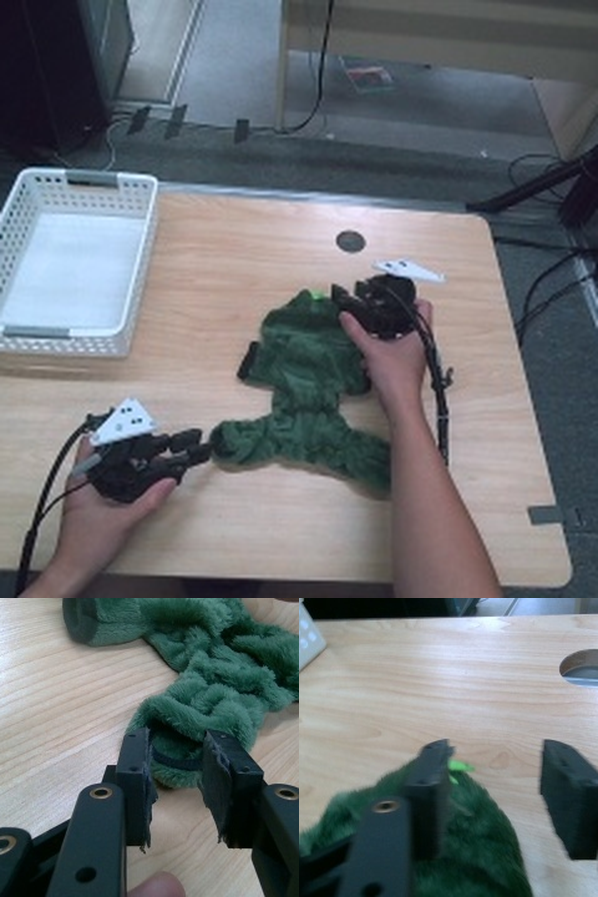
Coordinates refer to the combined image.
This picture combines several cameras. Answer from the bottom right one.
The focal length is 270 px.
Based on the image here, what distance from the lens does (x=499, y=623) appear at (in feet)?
0.955

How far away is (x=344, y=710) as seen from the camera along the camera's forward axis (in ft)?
0.877

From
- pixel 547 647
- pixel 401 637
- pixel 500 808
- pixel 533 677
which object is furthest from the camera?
pixel 401 637

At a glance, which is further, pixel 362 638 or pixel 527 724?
pixel 362 638

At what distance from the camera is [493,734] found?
0.639 feet

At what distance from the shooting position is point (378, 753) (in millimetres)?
217

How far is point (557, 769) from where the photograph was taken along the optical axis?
83 mm

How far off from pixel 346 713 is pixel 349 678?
0.196 feet

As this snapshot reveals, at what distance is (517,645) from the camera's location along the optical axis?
0.256 meters

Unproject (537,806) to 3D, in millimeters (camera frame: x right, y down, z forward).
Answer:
(51, 34, 151)

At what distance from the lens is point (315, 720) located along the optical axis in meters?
0.270

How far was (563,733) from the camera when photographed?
177mm

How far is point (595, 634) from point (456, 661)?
13.1cm

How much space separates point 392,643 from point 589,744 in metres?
0.257

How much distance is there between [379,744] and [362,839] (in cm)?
16.8

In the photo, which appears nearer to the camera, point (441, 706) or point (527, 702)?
point (527, 702)

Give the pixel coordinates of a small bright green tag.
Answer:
(460,767)

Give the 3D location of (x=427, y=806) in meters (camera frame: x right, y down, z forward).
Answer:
(-0.005, 0.016, 0.073)
